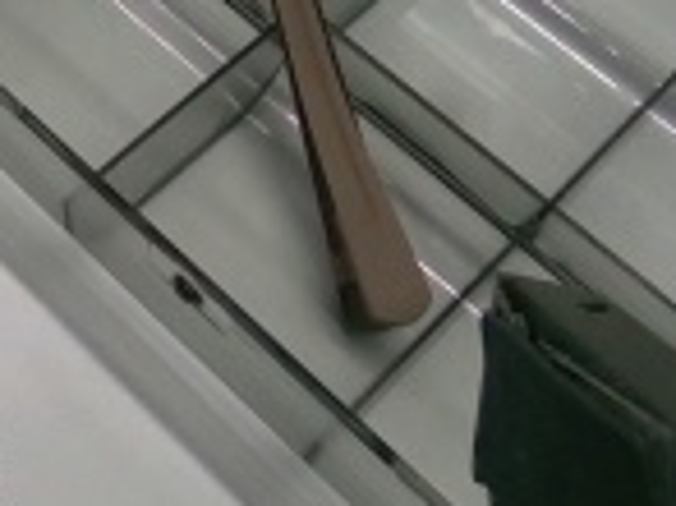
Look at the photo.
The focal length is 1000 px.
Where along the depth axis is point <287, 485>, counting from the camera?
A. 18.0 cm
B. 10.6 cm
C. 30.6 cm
A
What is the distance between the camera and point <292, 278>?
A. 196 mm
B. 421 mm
A
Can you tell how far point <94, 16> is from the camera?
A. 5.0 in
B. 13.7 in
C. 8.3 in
C
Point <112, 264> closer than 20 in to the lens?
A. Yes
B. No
A
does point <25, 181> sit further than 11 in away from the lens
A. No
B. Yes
A
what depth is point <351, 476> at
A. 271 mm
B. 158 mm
B
